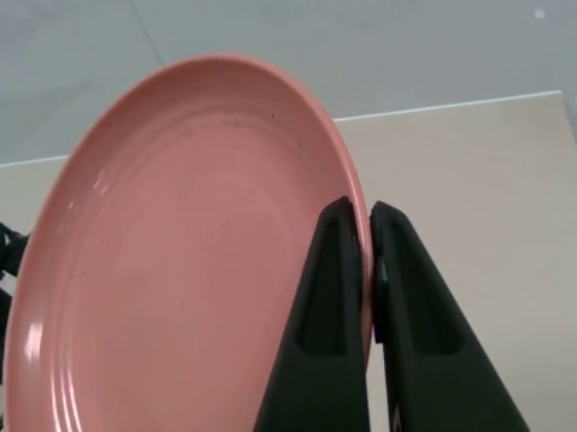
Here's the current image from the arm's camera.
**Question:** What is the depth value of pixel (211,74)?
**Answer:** About 17.3cm.

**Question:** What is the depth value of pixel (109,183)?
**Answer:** About 20.4cm.

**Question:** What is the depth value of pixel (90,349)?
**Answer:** About 18.9cm.

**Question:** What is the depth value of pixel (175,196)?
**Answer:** About 18.8cm.

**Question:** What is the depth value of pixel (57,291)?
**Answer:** About 20.1cm.

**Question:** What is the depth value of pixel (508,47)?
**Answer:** About 61.6cm.

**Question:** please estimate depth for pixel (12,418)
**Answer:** About 17.8cm.

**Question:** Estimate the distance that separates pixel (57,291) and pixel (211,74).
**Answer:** About 11.1cm.

